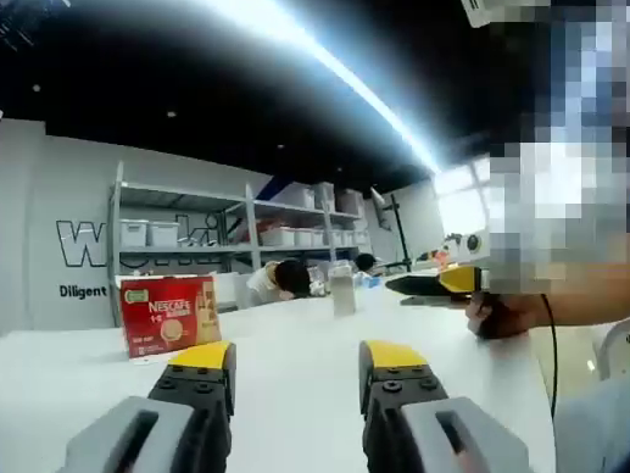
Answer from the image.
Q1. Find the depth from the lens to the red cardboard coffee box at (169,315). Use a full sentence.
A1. Relative to the camera, the red cardboard coffee box at (169,315) sits at a depth of 0.49 m.

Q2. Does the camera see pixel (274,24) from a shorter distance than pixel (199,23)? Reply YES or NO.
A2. NO

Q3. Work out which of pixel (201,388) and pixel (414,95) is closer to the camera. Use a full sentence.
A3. Of the two, pixel (201,388) and pixel (414,95), the one nearest the camera is pixel (201,388).

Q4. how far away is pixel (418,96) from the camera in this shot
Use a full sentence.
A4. Along the camera's viewing axis, pixel (418,96) is 2.55 m out.

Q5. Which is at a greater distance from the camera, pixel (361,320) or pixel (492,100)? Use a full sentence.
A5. Depth comparison of pixel (361,320) and pixel (492,100): the farther is pixel (492,100).

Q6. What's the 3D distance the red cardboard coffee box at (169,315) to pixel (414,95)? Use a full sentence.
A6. The straight-line distance between the red cardboard coffee box at (169,315) and pixel (414,95) is 3.11 m.

